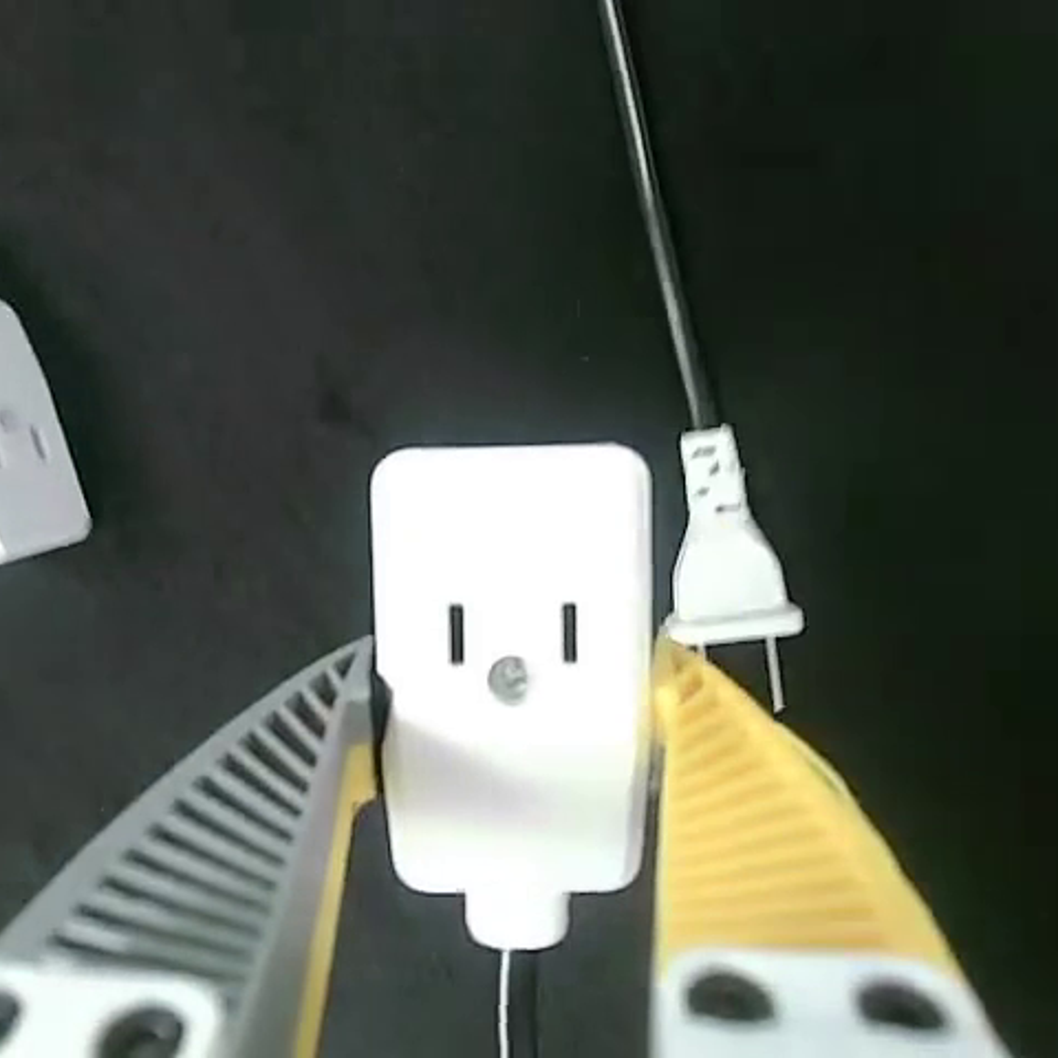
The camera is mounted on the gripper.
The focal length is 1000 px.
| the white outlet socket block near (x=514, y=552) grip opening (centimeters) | 3.0 |
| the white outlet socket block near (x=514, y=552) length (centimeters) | 6.0 |
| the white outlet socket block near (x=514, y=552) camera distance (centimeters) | 11.5 |
